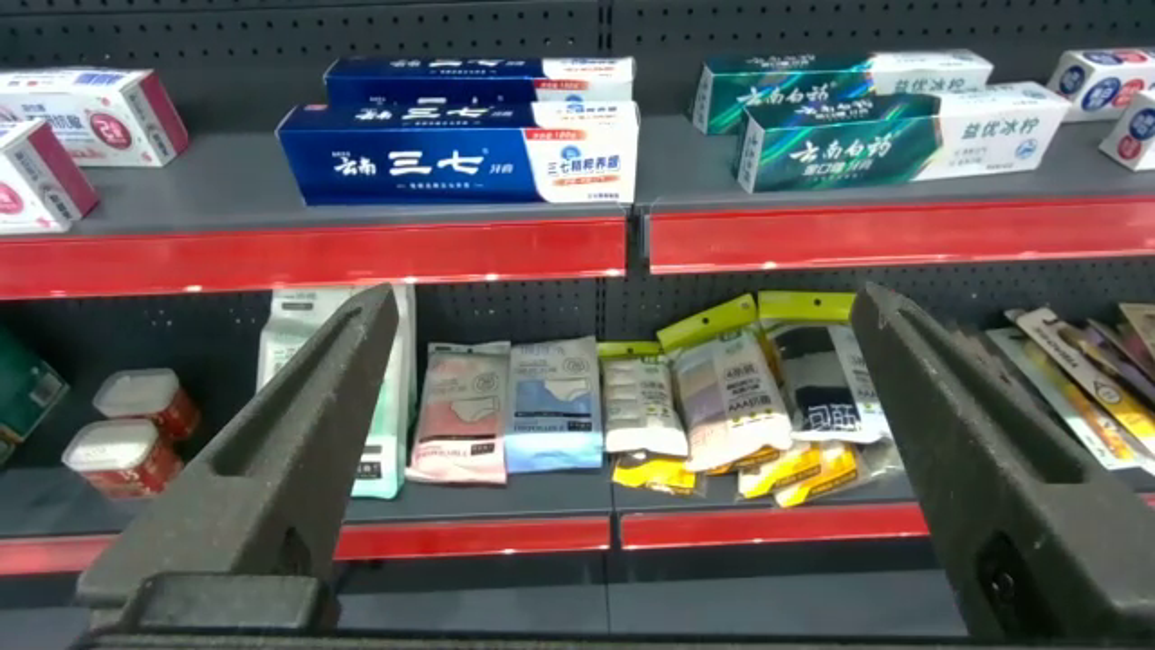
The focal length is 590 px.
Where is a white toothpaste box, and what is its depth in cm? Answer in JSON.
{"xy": [105, 109], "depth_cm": 42.0}
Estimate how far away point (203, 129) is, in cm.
50.1
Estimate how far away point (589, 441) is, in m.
0.742
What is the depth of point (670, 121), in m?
0.506
